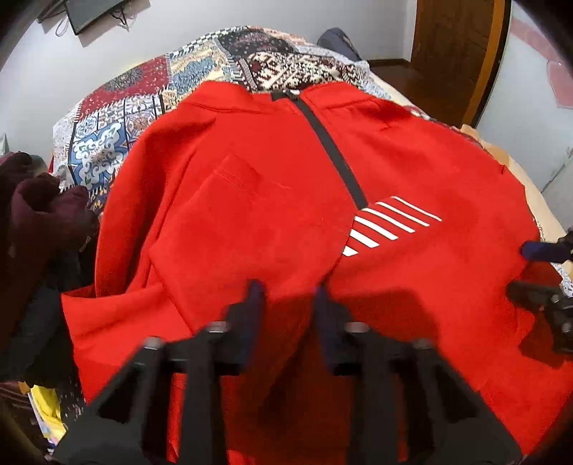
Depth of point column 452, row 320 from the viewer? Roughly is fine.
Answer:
Somewhere near 97 millimeters.
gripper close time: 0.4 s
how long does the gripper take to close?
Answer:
it takes 0.4 s to close.
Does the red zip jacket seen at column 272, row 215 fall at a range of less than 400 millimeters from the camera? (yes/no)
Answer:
yes
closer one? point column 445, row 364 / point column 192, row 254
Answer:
Point column 445, row 364 is nearer the lens.
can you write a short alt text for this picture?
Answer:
a piece of clothing laid out on a busy patterned cover, with blurry dark gripper fingers in front.
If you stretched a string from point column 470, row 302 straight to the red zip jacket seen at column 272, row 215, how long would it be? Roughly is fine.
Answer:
150 millimeters or so.
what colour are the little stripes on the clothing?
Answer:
the little stripes are white.
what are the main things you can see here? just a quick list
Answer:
jacket, patterned fabric, gripper fingers, wall
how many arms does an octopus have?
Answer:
eight arms
